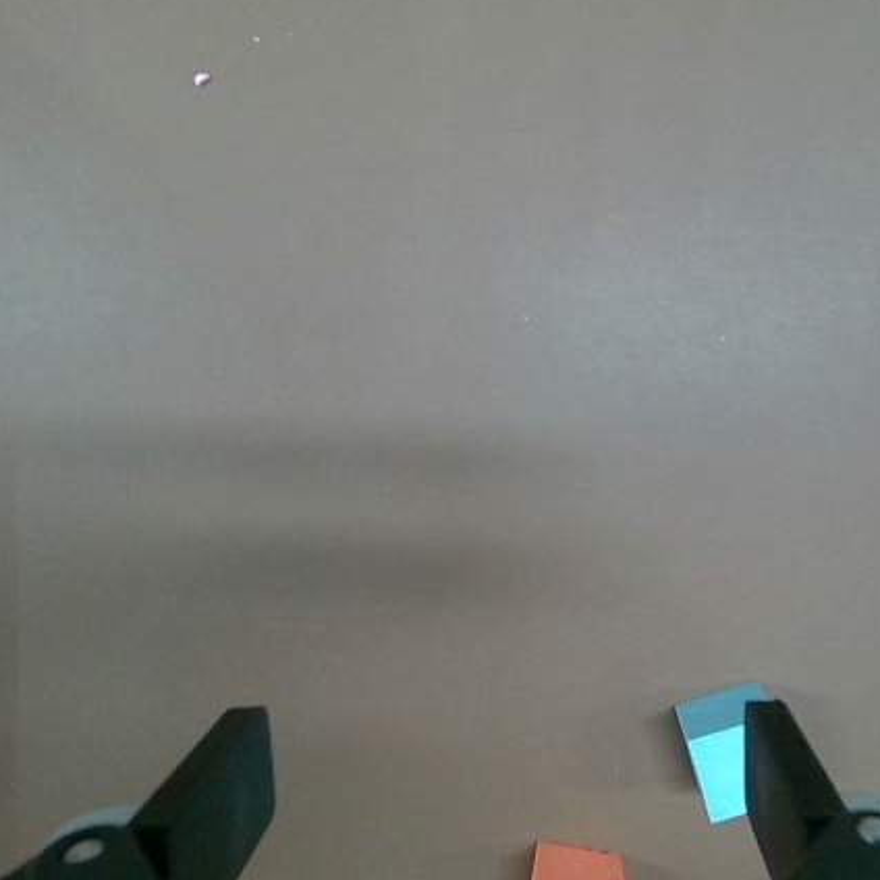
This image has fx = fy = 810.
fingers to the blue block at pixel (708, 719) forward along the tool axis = 357 mm
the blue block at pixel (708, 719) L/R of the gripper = right
